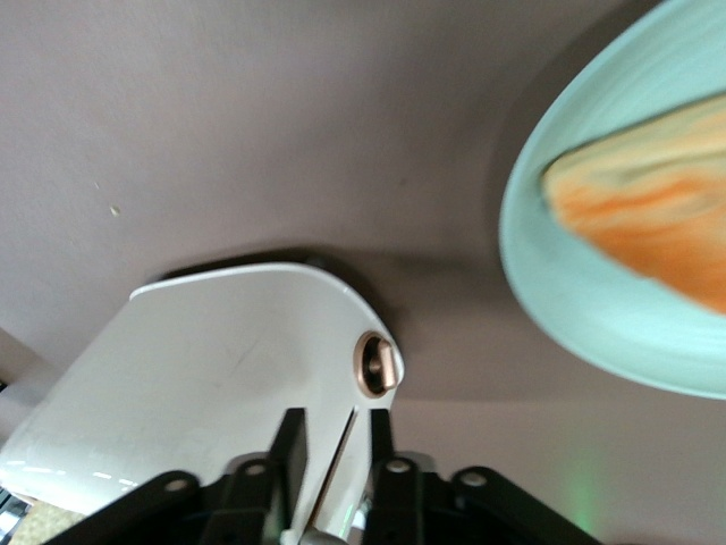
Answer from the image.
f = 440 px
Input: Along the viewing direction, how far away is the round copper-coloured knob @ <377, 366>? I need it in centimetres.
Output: Estimated at 25.8 centimetres.
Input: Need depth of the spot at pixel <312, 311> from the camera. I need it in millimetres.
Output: Maybe 244 millimetres.
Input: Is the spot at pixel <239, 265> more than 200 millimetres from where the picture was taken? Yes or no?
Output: yes
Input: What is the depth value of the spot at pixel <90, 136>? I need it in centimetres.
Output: The camera is 26.8 centimetres from the spot at pixel <90, 136>.
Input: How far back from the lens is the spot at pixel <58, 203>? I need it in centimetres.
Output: About 32.9 centimetres.
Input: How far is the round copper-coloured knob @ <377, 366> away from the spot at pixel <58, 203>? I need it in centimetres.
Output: ~27.3 centimetres
